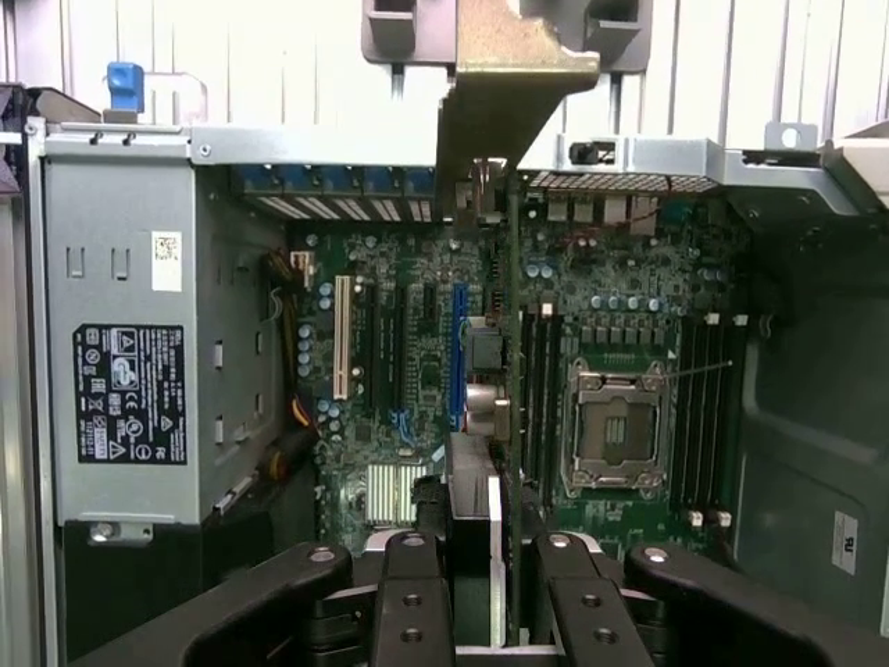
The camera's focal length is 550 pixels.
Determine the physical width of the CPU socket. 7.6 centimeters
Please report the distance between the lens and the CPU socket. 39.1 centimeters
